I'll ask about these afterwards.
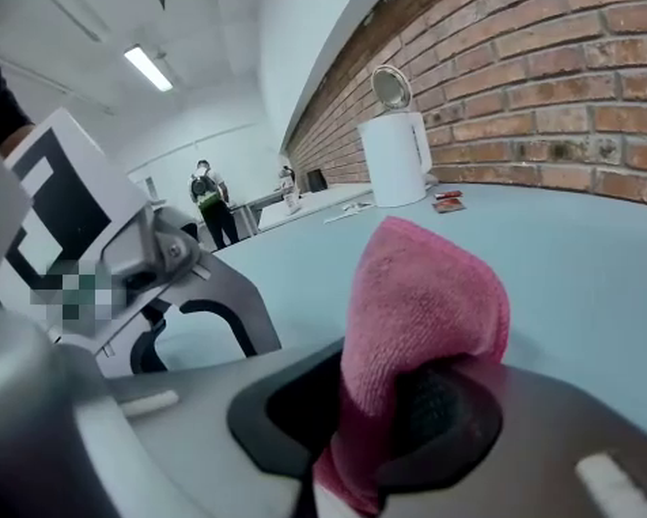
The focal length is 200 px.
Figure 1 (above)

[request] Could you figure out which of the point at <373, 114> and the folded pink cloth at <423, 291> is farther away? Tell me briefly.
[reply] The point at <373, 114> is further.
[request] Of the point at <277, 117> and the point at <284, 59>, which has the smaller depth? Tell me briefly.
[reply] That's the point at <284, 59>.
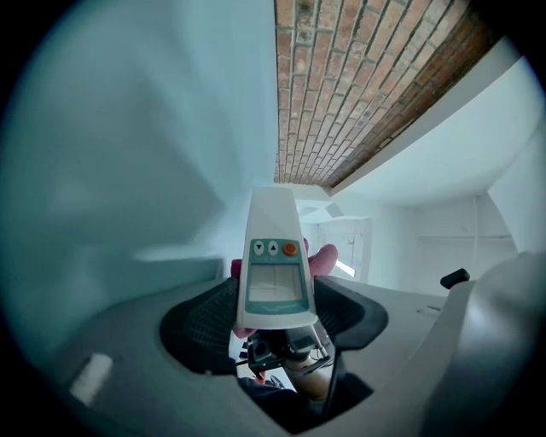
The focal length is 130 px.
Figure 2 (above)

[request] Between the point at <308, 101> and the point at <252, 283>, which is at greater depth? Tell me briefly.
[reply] The point at <308, 101> sits farther back.
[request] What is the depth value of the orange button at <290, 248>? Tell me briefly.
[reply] Around 0.097 meters.
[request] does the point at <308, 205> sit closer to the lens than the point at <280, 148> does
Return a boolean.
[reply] False
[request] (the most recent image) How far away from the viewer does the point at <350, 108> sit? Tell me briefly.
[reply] Approximately 0.438 meters.
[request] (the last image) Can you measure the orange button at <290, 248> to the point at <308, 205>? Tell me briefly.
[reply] Just about 1.736 meters.
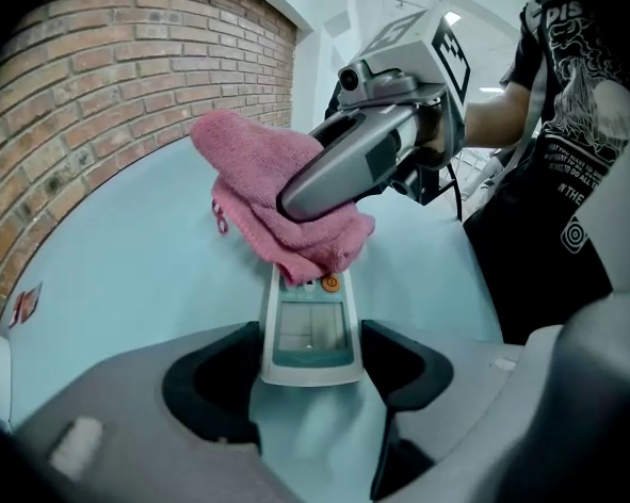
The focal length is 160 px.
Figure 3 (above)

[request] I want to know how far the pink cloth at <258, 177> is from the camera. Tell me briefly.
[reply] It's about 0.094 meters away.
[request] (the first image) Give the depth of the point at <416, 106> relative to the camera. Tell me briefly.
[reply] Roughly 0.490 meters.
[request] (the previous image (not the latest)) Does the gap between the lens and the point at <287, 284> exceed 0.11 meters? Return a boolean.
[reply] False
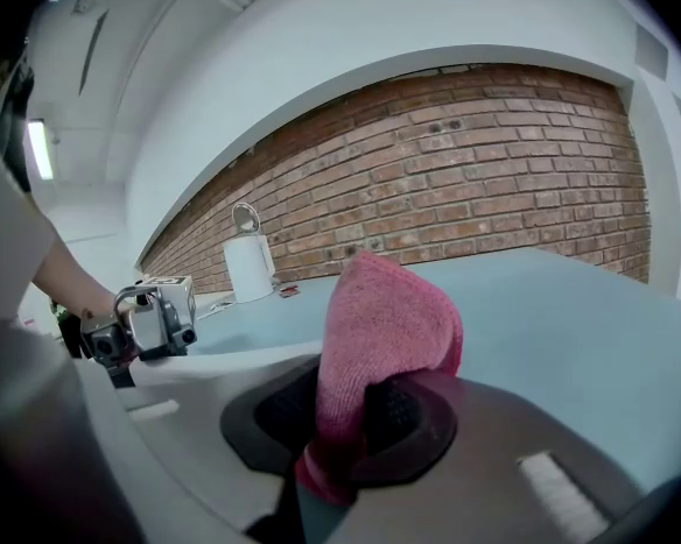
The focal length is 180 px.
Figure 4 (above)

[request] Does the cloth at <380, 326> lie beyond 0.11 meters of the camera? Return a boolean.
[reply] False
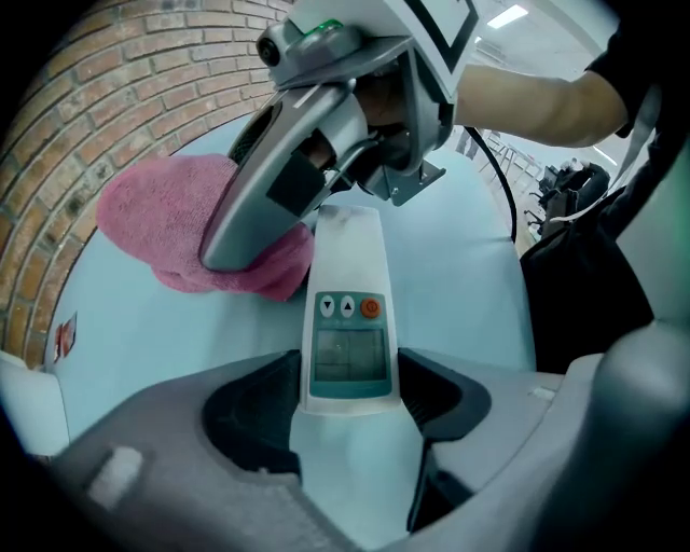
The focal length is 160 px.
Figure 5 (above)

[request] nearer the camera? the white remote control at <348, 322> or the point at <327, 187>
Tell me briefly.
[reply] The point at <327, 187> sits closer.
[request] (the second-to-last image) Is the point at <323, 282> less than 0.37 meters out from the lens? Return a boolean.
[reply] False
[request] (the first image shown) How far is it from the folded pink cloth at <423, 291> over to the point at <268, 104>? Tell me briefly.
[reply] Just about 3.231 meters.
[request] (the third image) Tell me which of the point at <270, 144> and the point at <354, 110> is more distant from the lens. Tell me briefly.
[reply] Farther: the point at <354, 110>
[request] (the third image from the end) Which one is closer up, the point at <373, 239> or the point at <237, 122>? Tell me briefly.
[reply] The point at <237, 122> is the nearer one.
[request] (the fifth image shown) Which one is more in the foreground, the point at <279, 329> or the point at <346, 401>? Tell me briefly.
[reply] Should be the point at <346, 401>.
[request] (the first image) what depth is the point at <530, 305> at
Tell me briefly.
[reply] 0.109 meters, roughly.
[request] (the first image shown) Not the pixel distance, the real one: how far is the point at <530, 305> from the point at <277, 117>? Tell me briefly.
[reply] Somewhere around 2.710 meters.
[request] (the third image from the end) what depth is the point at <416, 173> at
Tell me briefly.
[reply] The depth is 0.124 meters.
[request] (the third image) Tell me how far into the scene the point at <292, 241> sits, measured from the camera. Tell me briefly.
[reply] Estimated at 0.113 meters.
